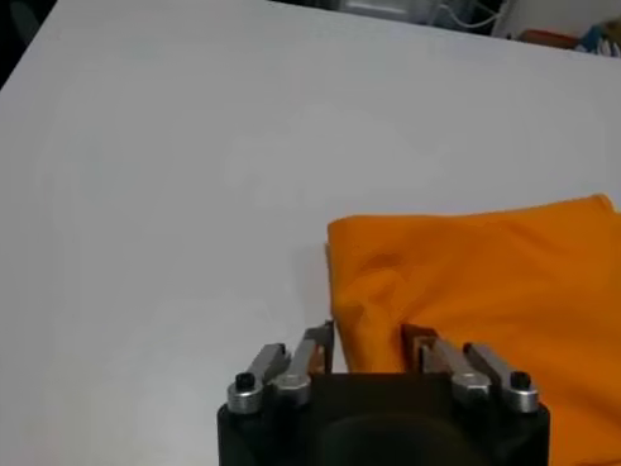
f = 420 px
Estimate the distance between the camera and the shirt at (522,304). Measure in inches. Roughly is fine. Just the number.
10
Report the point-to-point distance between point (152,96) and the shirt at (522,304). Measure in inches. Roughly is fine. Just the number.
13
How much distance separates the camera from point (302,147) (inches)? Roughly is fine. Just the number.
14
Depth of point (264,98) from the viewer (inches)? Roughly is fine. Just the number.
15
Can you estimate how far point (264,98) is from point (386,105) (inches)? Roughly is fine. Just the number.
5
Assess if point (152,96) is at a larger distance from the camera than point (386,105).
No
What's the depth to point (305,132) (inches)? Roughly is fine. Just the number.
14
